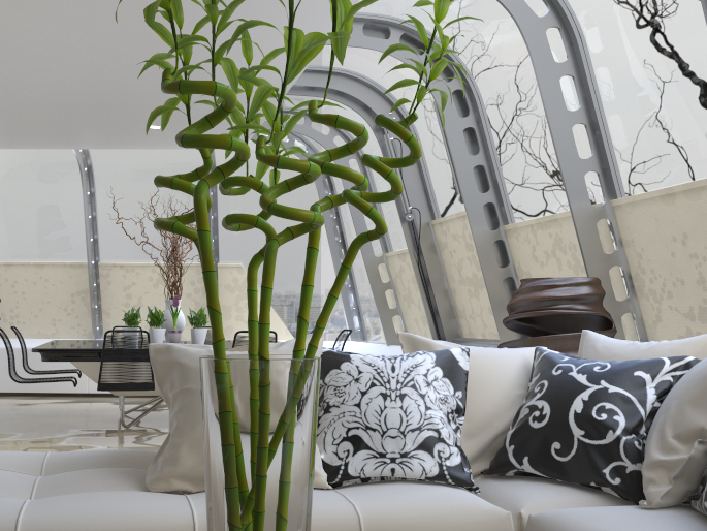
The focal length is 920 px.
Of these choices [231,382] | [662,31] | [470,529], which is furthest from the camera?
[662,31]

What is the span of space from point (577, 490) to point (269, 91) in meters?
1.87

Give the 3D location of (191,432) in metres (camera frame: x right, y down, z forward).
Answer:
(-0.50, 0.52, 2.80)

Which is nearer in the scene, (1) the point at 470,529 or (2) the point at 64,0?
(1) the point at 470,529

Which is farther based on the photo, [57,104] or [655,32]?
[57,104]

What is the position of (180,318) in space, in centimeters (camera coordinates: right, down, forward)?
(-171, 52, 894)

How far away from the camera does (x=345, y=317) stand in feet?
38.5

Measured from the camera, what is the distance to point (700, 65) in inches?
184

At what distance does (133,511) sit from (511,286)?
5.14 metres

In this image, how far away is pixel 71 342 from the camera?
901cm

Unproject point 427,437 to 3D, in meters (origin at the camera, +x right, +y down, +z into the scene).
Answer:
(0.23, 0.54, 2.88)

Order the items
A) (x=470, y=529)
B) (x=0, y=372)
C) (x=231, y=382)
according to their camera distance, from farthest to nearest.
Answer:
(x=0, y=372)
(x=470, y=529)
(x=231, y=382)

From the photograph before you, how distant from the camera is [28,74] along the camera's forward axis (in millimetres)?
7159

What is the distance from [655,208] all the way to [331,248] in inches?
261

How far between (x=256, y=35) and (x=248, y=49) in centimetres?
459

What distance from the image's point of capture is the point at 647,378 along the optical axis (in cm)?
292

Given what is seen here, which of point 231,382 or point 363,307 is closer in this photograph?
point 231,382

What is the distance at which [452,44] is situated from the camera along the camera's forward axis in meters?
6.93

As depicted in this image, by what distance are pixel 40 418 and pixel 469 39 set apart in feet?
18.0

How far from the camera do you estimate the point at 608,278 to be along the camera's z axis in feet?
18.4

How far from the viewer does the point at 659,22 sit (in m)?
4.89

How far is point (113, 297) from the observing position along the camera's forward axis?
1180cm

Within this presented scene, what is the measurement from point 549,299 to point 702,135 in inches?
45.6
